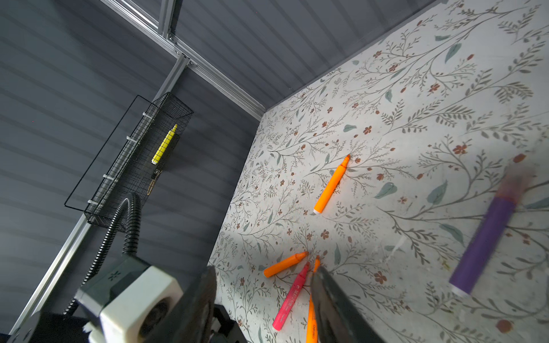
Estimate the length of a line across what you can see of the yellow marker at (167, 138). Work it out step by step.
True size ≈ 12.3 cm
Edges: (153, 164), (176, 124)
Size in the image = sqrt((176 - 153)^2 + (164 - 124)^2) = 46 px
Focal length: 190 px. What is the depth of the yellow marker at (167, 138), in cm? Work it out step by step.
Distance from the camera = focal length * true size / size in the image = 190 * 12.3 / 46 = 50.8 cm
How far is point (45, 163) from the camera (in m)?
0.513
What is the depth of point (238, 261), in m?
0.523
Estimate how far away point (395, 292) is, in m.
0.230
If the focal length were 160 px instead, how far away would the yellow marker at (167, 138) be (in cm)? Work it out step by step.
Distance from the camera = focal length * true size / size in the image = 160 * 12.3 / 46 = 42.8 cm
